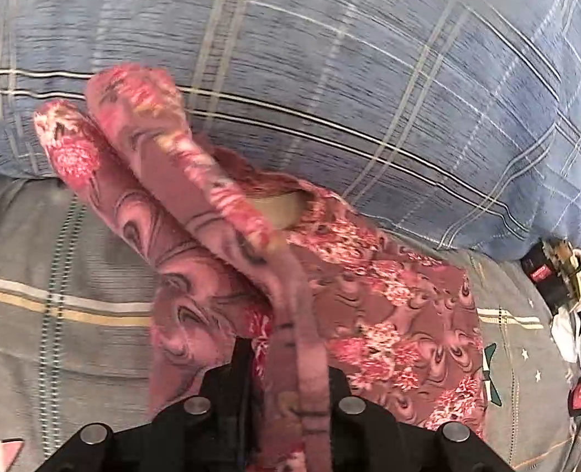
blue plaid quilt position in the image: (290, 29)
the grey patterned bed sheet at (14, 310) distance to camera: 16.1 centimetres
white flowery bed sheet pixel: not in the image
